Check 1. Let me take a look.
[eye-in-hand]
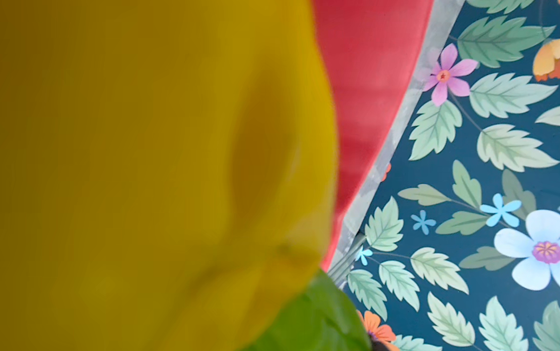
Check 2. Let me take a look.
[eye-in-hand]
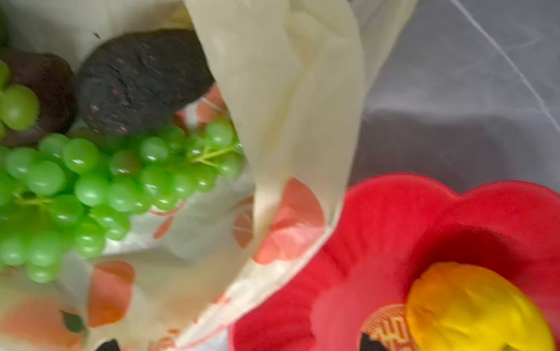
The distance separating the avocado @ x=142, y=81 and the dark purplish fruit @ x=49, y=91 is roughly 5.5 centimeters.
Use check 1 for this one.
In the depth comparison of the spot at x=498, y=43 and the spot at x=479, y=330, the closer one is the spot at x=498, y=43.
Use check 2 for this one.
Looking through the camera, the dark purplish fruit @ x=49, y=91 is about 17.3 centimeters away.
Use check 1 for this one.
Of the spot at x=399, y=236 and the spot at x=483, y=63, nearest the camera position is the spot at x=483, y=63.
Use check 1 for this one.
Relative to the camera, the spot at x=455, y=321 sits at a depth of 44.4 centimeters.
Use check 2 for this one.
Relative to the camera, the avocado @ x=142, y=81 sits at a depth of 17.5 centimeters.
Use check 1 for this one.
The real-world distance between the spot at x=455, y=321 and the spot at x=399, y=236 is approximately 11.3 centimeters.
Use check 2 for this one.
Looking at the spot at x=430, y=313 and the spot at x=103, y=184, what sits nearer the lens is the spot at x=103, y=184.
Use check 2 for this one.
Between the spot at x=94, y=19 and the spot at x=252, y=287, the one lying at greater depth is the spot at x=94, y=19.
